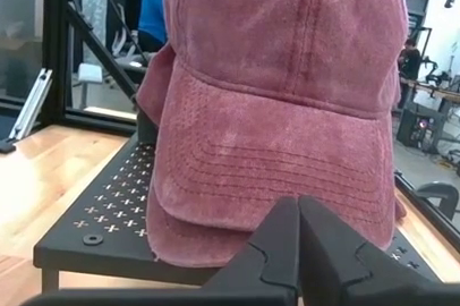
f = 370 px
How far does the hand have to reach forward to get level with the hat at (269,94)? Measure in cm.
7.7 centimeters

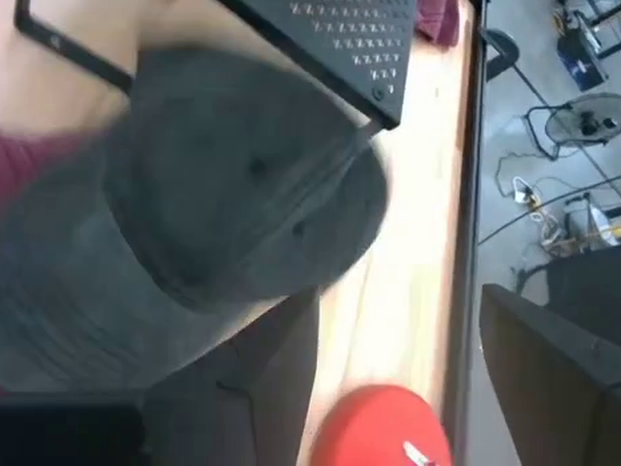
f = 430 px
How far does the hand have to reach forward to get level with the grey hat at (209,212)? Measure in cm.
14.4 centimeters

